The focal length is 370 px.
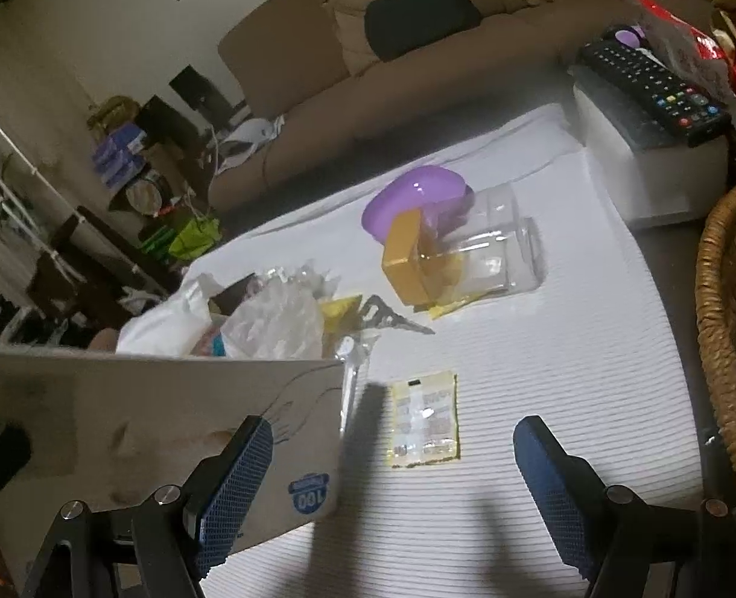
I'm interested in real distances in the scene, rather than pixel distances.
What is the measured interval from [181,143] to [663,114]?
220.2 centimetres

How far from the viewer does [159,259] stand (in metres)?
1.703

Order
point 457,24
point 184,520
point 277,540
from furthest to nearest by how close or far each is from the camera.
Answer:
point 457,24 → point 277,540 → point 184,520

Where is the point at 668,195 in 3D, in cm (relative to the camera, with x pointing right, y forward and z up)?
(24.9, 22.8, 9.1)

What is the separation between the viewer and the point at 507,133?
428 millimetres

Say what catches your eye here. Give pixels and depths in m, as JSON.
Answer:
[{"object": "white mat", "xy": [522, 398], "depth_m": 0.255}]

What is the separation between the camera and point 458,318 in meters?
0.335

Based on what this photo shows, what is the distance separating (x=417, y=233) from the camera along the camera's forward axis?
0.334 m

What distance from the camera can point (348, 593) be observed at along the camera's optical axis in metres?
0.222

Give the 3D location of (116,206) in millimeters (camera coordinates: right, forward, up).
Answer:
(-1456, 1745, 547)

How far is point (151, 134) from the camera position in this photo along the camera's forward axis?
164.5 centimetres

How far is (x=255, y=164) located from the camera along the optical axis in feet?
3.806

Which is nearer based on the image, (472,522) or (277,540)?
(472,522)

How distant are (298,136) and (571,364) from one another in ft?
3.564

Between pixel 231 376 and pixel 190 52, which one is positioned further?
pixel 190 52

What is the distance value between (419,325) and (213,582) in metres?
0.355

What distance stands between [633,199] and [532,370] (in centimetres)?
17.2

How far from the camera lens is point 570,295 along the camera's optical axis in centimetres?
28.2
